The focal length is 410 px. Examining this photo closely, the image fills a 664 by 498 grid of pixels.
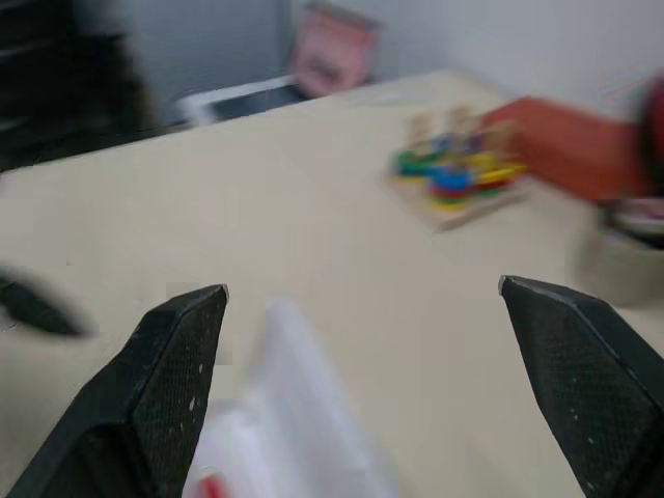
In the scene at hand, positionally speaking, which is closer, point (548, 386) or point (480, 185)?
point (548, 386)

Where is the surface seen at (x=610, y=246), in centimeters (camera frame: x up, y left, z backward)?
(0.3, -23.3, -33.5)

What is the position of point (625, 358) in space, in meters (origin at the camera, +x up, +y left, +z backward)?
(-0.017, -0.045, -0.062)

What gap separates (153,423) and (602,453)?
0.072 m

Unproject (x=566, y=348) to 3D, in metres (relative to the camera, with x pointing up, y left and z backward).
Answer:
(-0.018, -0.044, -0.075)

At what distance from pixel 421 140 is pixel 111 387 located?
0.457 metres

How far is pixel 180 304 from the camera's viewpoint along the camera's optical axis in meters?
0.083

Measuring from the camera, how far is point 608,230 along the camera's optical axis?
13.31 inches

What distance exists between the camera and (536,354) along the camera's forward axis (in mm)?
87

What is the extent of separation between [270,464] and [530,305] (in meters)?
0.223

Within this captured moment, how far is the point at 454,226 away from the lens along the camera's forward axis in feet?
1.438

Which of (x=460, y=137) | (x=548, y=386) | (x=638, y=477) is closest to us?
(x=638, y=477)

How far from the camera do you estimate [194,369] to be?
0.080 meters

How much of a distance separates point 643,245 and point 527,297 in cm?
31.1

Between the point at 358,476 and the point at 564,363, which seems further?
the point at 358,476

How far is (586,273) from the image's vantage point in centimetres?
36.2

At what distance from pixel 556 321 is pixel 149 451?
0.075 metres

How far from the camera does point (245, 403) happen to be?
0.948 feet

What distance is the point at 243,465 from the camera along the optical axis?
0.841ft

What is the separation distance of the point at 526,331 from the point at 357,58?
2.982 feet

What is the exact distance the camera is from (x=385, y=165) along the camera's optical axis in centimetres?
53.9

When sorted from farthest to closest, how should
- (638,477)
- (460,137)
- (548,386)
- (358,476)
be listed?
(460,137)
(358,476)
(548,386)
(638,477)
